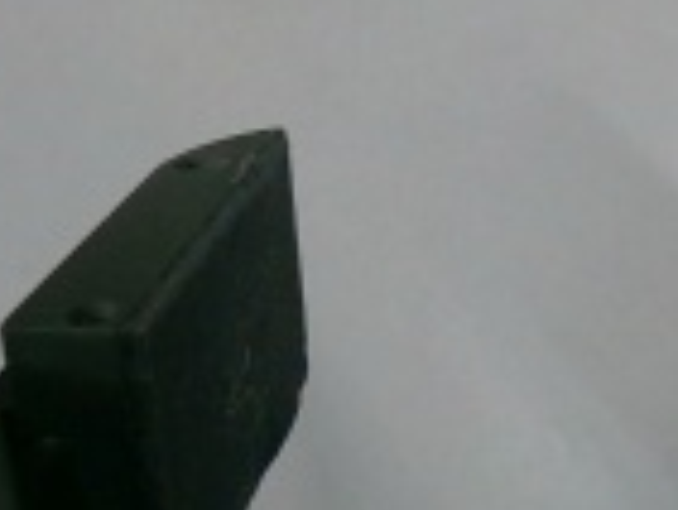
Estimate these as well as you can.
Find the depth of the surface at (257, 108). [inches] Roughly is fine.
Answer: Maybe 7 inches.
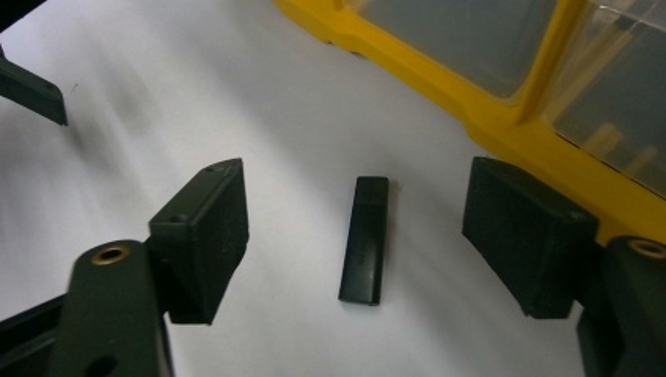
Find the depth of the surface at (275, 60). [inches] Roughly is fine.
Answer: Maybe 9 inches.
